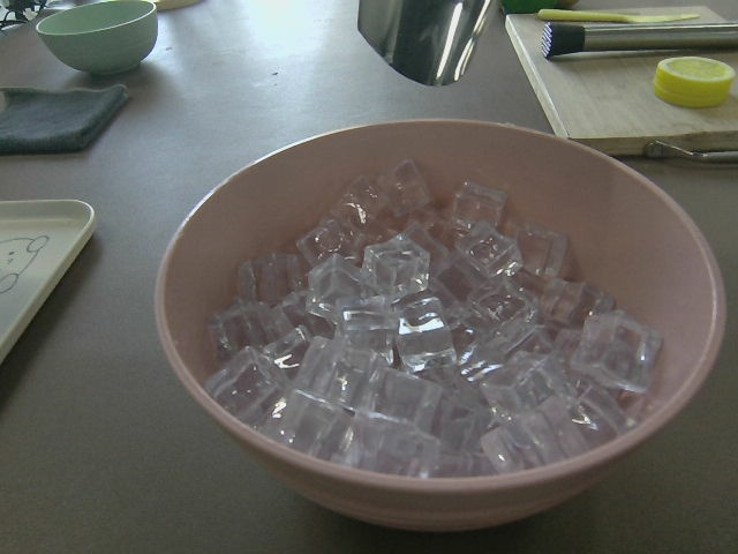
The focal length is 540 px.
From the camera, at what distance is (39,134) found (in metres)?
0.491

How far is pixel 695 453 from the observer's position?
23.4 cm

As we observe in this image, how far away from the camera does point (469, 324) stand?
0.239m

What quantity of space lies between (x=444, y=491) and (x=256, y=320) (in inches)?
4.64

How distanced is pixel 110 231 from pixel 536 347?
310 mm

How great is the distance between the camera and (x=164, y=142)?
48.9cm

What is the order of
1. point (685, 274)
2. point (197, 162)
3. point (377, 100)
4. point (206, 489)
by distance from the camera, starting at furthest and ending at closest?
point (377, 100) → point (197, 162) → point (206, 489) → point (685, 274)

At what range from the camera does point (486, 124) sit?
27.1 cm

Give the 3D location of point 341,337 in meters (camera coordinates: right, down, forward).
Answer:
(-0.011, 0.023, 0.219)

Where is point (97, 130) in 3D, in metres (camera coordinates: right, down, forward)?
(-0.257, -0.141, 0.505)

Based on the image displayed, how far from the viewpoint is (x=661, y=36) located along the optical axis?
524mm

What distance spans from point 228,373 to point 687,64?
1.563 ft

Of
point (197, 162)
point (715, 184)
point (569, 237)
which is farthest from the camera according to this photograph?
point (197, 162)

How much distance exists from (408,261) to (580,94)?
32.4cm

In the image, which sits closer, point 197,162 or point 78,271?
point 78,271

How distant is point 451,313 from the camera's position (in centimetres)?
24.3

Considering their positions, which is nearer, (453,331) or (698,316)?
(698,316)

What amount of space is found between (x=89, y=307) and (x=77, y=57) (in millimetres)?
402

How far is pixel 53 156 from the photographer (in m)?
0.480

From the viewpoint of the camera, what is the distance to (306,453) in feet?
0.563

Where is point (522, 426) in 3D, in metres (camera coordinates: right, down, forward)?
(0.051, 0.048, 0.177)

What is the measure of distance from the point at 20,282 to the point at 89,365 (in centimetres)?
10.0

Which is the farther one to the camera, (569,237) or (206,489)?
(569,237)
